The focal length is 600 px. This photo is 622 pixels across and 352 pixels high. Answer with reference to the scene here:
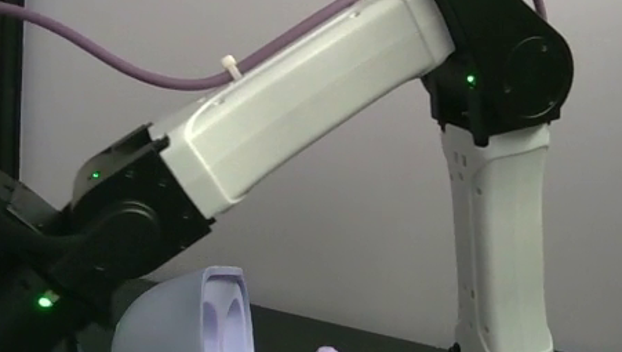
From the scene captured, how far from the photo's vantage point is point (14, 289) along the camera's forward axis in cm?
31.4

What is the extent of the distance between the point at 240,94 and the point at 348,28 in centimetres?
7.0

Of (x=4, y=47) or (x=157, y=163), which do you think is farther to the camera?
(x=4, y=47)

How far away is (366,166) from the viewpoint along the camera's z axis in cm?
79.4

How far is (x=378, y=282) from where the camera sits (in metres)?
0.82

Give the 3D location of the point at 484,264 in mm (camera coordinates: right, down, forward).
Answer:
(121, 61, 416)

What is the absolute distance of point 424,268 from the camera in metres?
0.80

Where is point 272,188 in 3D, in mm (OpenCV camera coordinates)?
(-53, 16, 835)

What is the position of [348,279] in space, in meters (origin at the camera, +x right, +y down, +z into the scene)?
(0.052, 0.141, 0.834)

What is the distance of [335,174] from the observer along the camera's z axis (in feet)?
2.65

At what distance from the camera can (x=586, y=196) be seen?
735 mm

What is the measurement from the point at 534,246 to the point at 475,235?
4.4 centimetres

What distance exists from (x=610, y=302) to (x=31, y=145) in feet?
2.80

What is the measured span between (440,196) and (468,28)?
465 mm

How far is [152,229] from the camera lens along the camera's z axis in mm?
316

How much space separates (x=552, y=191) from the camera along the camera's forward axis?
0.74m

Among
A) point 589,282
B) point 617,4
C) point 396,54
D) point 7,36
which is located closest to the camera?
point 396,54

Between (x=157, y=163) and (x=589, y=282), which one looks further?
(x=589, y=282)

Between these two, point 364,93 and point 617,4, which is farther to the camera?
point 617,4

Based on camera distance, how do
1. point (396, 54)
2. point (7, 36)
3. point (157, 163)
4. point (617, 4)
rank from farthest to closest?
point (7, 36), point (617, 4), point (396, 54), point (157, 163)

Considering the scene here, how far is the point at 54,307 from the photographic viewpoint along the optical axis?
318mm

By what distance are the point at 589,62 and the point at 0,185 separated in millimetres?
642

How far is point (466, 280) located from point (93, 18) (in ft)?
2.20
